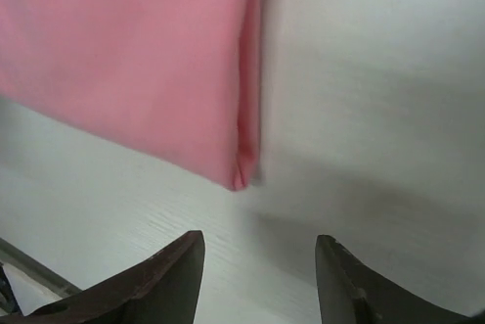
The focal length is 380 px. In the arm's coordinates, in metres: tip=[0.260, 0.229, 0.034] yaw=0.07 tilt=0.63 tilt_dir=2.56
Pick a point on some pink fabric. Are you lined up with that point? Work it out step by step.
Pink fabric: at (133, 51)
Where the gripper would land if lowered vertically: (284, 219)
Error right in the picture ≈ -0.067 m
Error up in the picture ≈ 0.064 m
Picture right, in the arm's axes = (cos(yaw), sin(yaw)) = (cos(0.07), sin(0.07)) = (0.998, 0.070)
Picture up, in the arm's axes = (-sin(yaw), cos(yaw)) = (-0.070, 0.998)
Move = error right × picture right + error up × picture up = -0.067 × (0.998, 0.070) + 0.064 × (-0.070, 0.998) = (-0.071, 0.059) m
Goal = tip + move = (0.260, 0.229) + (-0.071, 0.059) = (0.189, 0.288) m
Length of the move = √((-0.071)² + 0.059²) = 0.092 m
Lined up (within 0.02 m)? 0.092 ≥ 0.02, so no
